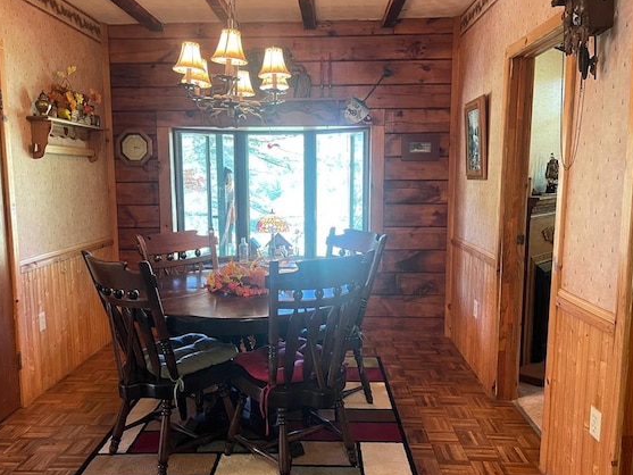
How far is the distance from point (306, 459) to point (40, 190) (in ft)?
7.18

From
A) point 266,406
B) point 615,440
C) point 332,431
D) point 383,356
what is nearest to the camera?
point 615,440

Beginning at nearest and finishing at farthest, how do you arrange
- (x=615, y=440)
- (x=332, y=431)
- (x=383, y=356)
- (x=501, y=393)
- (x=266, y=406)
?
(x=615, y=440)
(x=266, y=406)
(x=332, y=431)
(x=501, y=393)
(x=383, y=356)

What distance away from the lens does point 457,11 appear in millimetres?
3672

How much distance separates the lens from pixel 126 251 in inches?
160

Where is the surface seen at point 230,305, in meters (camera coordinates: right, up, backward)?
(-0.38, -0.30, -2.23)

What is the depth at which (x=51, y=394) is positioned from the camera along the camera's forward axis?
116 inches

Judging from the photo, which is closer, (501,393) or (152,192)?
(501,393)

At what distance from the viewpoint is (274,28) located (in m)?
3.87

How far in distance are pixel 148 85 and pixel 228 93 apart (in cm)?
176

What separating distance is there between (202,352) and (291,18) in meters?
2.64

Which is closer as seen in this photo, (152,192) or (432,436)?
(432,436)

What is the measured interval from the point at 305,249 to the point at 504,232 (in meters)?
1.92

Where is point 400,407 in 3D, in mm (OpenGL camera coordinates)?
(456, -923, -2788)

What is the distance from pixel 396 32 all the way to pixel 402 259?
172 centimetres

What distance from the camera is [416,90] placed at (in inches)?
153

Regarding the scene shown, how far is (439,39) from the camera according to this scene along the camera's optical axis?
12.6 ft

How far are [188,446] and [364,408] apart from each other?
97 cm

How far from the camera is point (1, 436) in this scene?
247 centimetres

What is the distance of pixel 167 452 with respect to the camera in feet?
6.85

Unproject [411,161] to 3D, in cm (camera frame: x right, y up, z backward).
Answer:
(73, 58, -396)

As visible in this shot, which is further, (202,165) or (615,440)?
(202,165)

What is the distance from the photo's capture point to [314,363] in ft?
6.49
